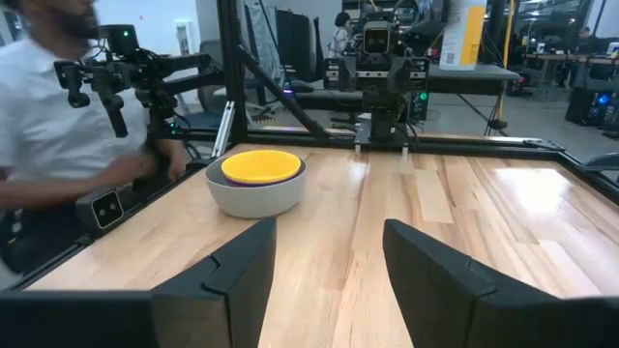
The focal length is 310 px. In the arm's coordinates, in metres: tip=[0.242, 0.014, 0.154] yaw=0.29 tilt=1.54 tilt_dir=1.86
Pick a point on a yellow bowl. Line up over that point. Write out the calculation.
Yellow bowl: pixel (260, 165)
Spot straight below the gripper: below the picture
Offset right in the picture ≈ -0.086 m
Offset up in the picture ≈ 0.373 m
Picture right, in the arm's axes = (cos(yaw), sin(yaw)) = (cos(0.29), sin(0.29)) = (0.958, 0.286)
Picture up, in the arm's axes = (-sin(yaw), cos(yaw)) = (-0.286, 0.958)
Move = offset right × picture right + offset up × picture up = -0.086 × (0.958, 0.286) + 0.373 × (-0.286, 0.958) = (-0.189, 0.333) m
New position = tip + move = (0.242, 0.014) + (-0.189, 0.333) = (0.053, 0.347) m
Distance to move = √((-0.189)² + 0.333²) = 0.383 m
Already lined up (within 0.02 m)? 0.383 ≥ 0.02, so no
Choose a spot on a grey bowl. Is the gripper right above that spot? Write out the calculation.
Grey bowl: pixel (253, 196)
Spot straight below the gripper: below the picture
Offset right in the picture ≈ -0.087 m
Offset up in the picture ≈ 0.302 m
Picture right, in the arm's axes = (cos(yaw), sin(yaw)) = (cos(0.29), sin(0.29)) = (0.958, 0.286)
Picture up, in the arm's axes = (-sin(yaw), cos(yaw)) = (-0.286, 0.958)
Move = offset right × picture right + offset up × picture up = -0.087 × (0.958, 0.286) + 0.302 × (-0.286, 0.958) = (-0.170, 0.264) m
New position = tip + move = (0.242, 0.014) + (-0.170, 0.264) = (0.072, 0.278) m
Distance to move = √((-0.170)² + 0.264²) = 0.314 m
Lined up (within 0.02 m)? 0.314 ≥ 0.02, so no
